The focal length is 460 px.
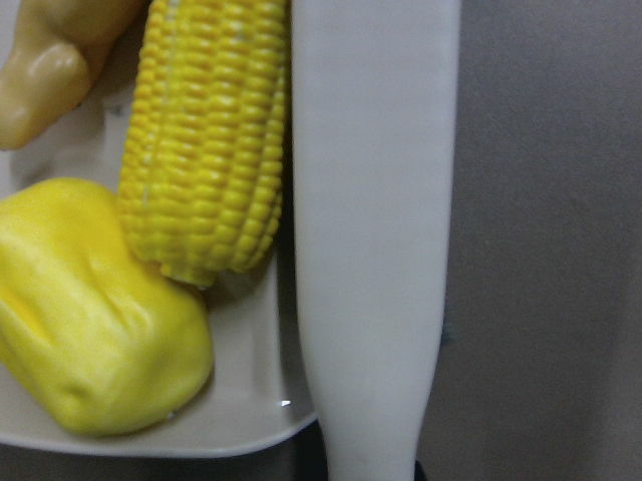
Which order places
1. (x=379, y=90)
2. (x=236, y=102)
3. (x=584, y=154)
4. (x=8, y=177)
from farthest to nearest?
(x=8, y=177) → (x=584, y=154) → (x=236, y=102) → (x=379, y=90)

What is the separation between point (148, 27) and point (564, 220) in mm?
149

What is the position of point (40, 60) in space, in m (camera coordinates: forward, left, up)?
(0.160, 0.097, 0.062)

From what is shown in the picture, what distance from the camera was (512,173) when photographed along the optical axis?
16.3 centimetres

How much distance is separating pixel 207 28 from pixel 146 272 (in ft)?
0.256

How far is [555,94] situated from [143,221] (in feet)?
0.468

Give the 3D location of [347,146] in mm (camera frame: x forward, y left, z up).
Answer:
(106, -6, 21)

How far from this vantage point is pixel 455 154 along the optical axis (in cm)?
16.7

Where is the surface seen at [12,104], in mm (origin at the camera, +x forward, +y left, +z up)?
(163, 109, 47)

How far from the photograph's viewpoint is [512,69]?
0.531 feet

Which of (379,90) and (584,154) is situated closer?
(379,90)

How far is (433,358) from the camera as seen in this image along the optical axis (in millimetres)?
115

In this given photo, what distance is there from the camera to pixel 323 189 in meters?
0.108

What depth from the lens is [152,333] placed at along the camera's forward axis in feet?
0.482

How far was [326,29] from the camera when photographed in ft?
0.337

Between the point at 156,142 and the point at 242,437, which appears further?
the point at 242,437

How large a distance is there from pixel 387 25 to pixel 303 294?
0.213ft

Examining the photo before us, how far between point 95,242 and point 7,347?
4.2 centimetres

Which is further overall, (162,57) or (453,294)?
(453,294)

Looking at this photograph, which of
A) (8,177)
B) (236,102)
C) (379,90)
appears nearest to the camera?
(379,90)

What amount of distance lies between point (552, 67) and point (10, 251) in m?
0.185

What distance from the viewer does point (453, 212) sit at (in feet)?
0.552

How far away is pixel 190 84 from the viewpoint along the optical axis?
13.4 centimetres
